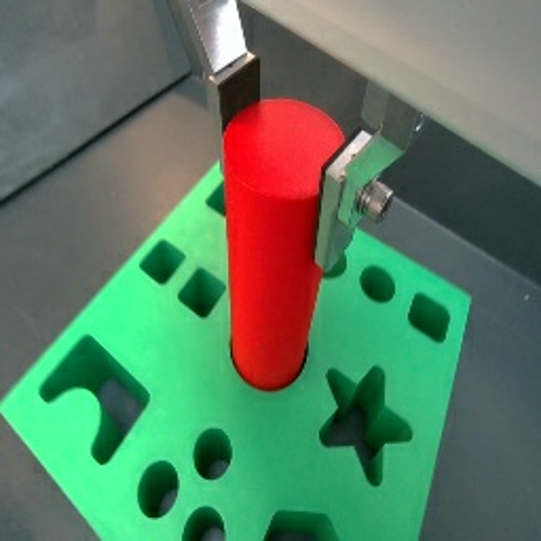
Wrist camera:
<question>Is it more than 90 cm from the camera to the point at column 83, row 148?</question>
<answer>No.</answer>
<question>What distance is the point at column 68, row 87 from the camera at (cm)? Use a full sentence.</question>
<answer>The point at column 68, row 87 has a depth from the camera of 39 cm.</answer>
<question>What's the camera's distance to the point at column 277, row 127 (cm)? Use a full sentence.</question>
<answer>Measured from the camera, the point at column 277, row 127 is 14 cm away.</answer>
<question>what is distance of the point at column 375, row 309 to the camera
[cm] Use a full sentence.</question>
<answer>From where the picture was taken, the point at column 375, row 309 is about 24 cm away.</answer>
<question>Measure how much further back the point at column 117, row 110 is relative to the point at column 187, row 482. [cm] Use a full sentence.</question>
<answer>The depth of the point at column 117, row 110 exceeds that of the point at column 187, row 482 by 25 cm.</answer>
